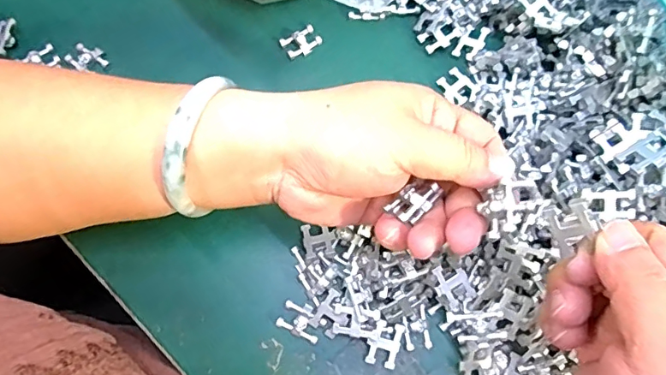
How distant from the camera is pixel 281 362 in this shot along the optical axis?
26.2 centimetres

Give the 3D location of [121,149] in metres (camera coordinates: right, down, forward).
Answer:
(-0.095, -0.017, 0.216)

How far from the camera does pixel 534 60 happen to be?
0.303 meters

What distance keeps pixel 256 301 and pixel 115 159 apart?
10.9 cm

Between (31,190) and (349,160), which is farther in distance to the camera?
(31,190)

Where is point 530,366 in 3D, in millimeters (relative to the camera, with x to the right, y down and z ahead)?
(105, 95, 258)

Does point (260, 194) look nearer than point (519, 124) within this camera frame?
Yes

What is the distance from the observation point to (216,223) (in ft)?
0.935

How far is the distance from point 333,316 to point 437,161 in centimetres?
10.9

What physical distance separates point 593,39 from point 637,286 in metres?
0.182

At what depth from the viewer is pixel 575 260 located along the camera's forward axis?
0.197 m

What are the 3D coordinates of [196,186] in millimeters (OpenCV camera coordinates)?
(-62, -1, 221)

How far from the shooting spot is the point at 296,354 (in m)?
0.264

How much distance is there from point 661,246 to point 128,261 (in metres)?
0.258

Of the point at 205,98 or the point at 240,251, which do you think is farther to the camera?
the point at 240,251

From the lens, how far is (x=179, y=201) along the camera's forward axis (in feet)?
0.719

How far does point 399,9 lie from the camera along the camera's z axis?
0.329 m

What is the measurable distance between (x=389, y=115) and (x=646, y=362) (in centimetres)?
12.6

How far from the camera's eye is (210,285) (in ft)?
0.898

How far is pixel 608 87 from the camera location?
11.07 inches

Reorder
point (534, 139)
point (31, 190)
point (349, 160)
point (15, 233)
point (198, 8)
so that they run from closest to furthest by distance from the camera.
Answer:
point (349, 160)
point (31, 190)
point (15, 233)
point (534, 139)
point (198, 8)

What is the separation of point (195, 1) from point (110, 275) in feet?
0.618

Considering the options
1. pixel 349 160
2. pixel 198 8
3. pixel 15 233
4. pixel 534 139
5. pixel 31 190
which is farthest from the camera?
pixel 198 8
